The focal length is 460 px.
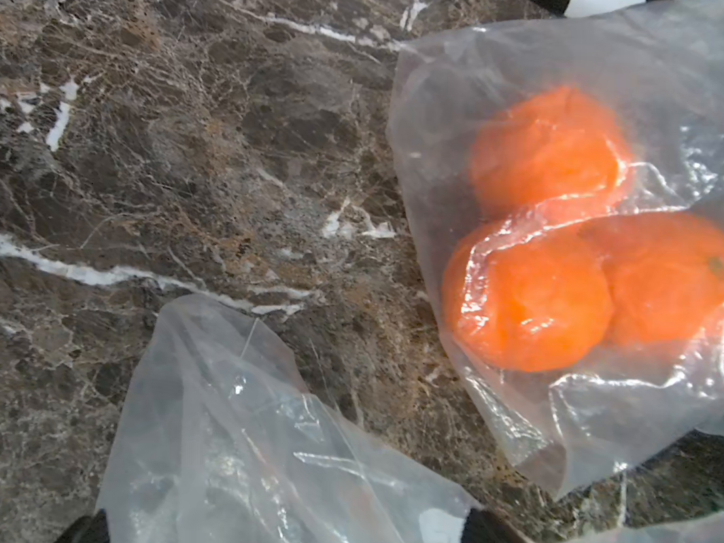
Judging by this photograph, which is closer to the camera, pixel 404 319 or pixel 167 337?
pixel 167 337

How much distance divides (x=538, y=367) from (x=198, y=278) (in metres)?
0.165

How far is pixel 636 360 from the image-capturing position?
0.245m

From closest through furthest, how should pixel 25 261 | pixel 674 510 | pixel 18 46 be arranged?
pixel 25 261 < pixel 18 46 < pixel 674 510

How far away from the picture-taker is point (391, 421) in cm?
23.6

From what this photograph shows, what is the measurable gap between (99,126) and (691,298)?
0.298m

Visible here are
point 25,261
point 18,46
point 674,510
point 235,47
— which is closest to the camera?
point 25,261

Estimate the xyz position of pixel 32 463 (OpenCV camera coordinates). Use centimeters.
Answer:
(-13.3, 7.3, 16.5)

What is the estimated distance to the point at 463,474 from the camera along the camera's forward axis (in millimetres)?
244

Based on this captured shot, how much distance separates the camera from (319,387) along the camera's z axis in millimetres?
225

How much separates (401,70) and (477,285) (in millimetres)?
155

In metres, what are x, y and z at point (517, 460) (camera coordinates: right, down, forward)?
(0.074, 0.088, 0.244)

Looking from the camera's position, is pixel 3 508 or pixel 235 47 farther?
pixel 235 47

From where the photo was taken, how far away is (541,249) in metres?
0.225

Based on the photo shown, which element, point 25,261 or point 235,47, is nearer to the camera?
point 25,261

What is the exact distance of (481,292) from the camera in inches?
8.78

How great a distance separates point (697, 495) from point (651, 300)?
135 millimetres

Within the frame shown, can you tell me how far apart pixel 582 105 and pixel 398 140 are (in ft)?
0.312

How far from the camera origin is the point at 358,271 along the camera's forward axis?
25.2 centimetres

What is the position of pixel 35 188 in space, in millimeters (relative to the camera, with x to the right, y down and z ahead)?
(-154, -37, 192)

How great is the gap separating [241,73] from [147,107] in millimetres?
59

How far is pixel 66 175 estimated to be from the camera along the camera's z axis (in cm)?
20.0

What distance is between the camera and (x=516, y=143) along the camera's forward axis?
258 millimetres
